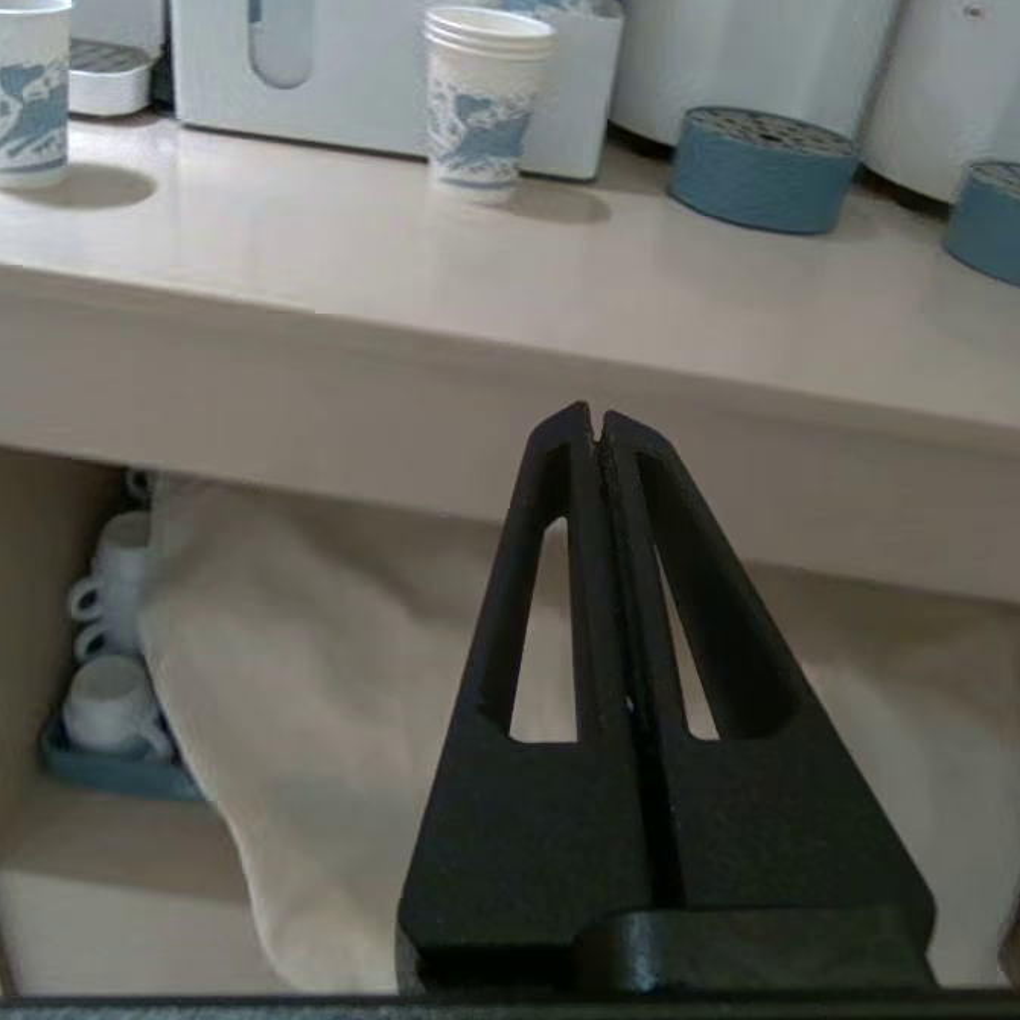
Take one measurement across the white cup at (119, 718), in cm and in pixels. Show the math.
True span ≈ 7.6 cm
Edge pixels: (115, 754), (126, 656)
Apparent span = √((126 - 115)² + (754 - 656)²) = 99 px
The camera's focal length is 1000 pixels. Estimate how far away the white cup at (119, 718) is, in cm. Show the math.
Distance from the camera = focal length × true span / apparent span = 1000 × 7.6 / 99 = 76.8 cm
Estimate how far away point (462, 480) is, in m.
0.496
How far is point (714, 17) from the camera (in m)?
0.678
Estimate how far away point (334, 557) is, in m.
0.764
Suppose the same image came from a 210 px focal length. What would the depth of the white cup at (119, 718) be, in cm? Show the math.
Distance from the camera = focal length × true span / apparent span = 210 × 7.6 / 99 = 16.1 cm
